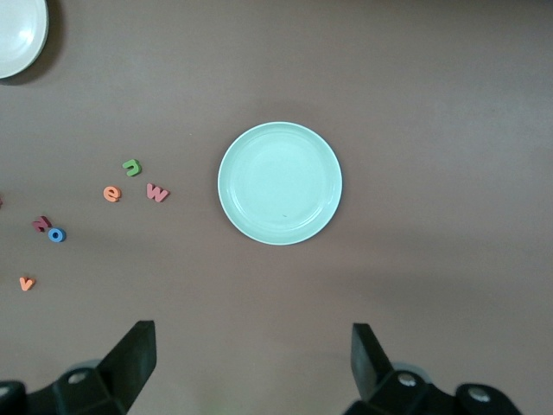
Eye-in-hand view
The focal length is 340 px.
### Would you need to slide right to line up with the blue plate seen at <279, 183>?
yes

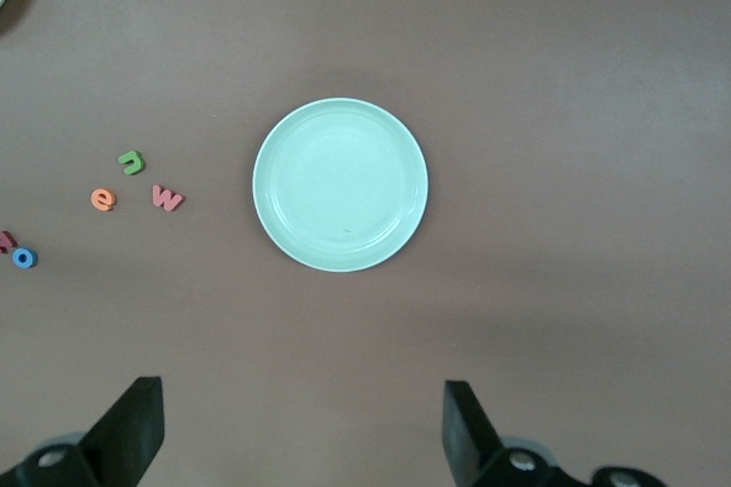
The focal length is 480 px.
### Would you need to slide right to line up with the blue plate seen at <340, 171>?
yes

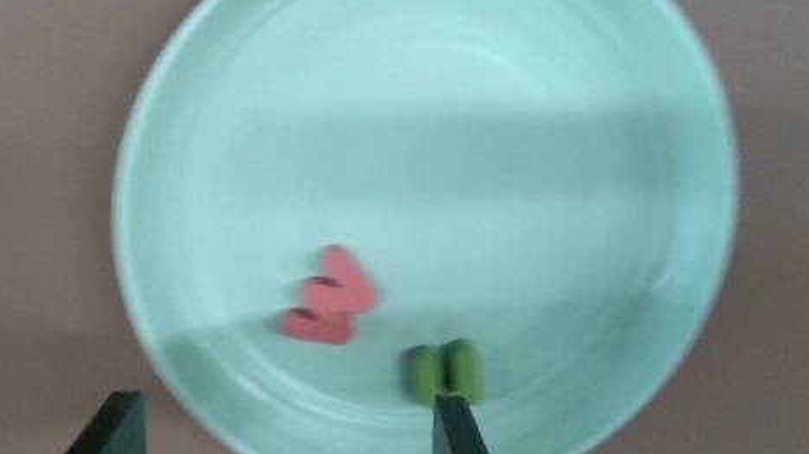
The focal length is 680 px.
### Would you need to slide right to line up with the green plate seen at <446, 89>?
yes

